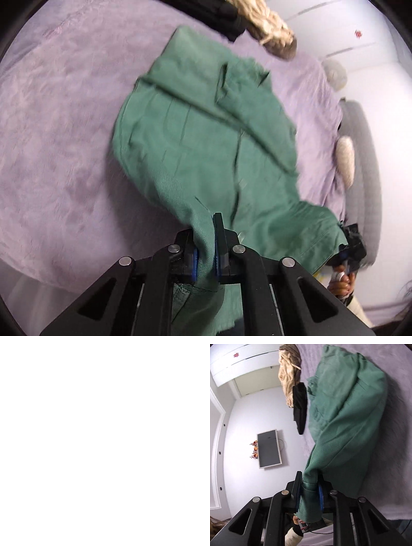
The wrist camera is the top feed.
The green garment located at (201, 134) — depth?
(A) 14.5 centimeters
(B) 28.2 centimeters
B
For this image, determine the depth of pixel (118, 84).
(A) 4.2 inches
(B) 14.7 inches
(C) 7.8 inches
C
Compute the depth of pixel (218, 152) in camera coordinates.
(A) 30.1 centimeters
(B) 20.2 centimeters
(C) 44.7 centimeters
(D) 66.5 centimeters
A
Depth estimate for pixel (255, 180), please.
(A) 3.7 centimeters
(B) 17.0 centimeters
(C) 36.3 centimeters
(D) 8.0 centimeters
C
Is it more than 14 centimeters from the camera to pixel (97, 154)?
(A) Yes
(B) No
A
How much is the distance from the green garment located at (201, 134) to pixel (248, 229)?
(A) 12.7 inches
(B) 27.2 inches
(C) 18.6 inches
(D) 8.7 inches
D
